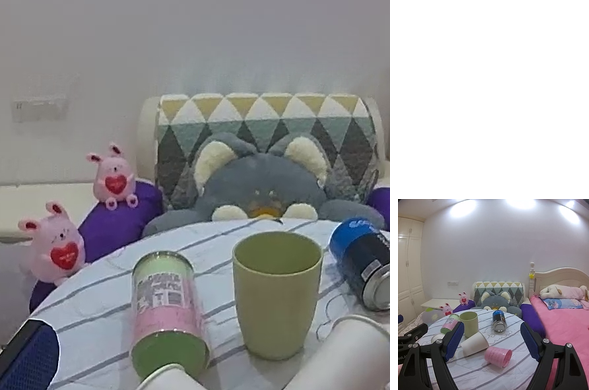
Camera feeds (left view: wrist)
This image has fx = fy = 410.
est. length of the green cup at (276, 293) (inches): 4.7
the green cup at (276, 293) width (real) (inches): 2.8
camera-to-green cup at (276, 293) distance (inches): 12.6
